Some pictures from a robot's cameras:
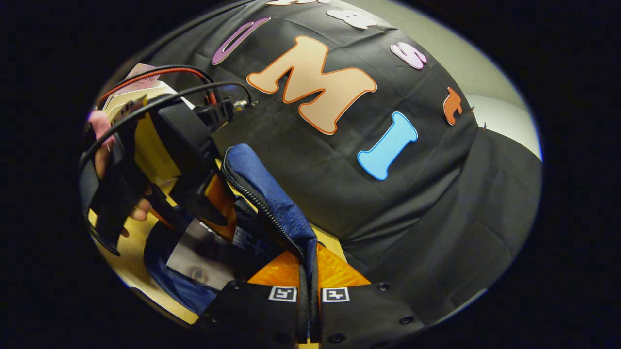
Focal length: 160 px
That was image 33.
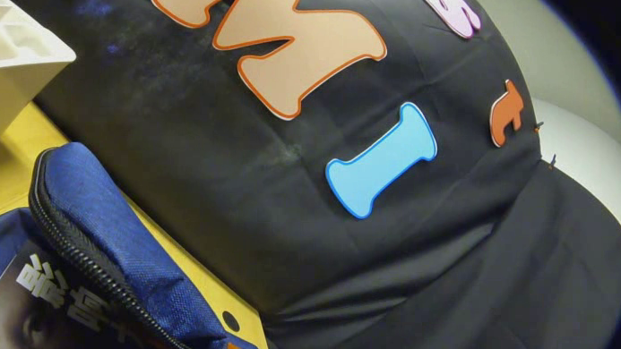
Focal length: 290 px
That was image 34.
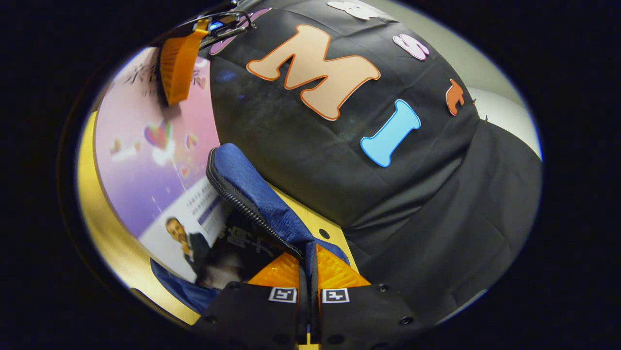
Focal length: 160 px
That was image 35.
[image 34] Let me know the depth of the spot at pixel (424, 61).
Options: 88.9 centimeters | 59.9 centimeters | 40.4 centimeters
59.9 centimeters
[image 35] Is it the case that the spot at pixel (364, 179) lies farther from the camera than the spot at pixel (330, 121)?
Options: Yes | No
Yes
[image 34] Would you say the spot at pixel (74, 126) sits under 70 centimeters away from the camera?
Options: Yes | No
Yes
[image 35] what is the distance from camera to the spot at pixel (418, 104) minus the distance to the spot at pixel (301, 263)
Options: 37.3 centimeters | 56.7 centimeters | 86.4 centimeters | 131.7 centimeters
37.3 centimeters
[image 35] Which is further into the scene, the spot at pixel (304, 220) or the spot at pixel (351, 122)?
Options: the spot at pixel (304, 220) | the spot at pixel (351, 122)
the spot at pixel (304, 220)
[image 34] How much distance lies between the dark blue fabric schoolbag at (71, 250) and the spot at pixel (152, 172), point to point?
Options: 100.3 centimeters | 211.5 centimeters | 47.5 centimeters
47.5 centimeters
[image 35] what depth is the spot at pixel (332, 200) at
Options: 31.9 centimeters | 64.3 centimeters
64.3 centimeters
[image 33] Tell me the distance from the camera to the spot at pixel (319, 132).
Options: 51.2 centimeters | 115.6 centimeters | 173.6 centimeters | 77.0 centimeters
51.2 centimeters
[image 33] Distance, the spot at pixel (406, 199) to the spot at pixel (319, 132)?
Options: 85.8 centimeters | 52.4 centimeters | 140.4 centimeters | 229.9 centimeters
52.4 centimeters
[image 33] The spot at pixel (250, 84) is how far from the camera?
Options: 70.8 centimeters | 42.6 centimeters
42.6 centimeters
